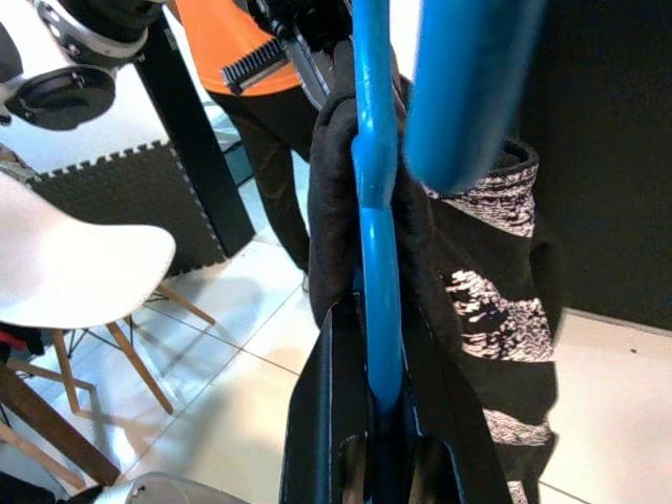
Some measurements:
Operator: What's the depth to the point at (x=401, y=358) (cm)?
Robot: 7.4 centimeters
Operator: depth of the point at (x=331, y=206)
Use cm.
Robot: 9.2 centimeters
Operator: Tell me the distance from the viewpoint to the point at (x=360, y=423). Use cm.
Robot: 6.5 centimeters
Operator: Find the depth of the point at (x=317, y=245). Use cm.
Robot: 10.0 centimeters
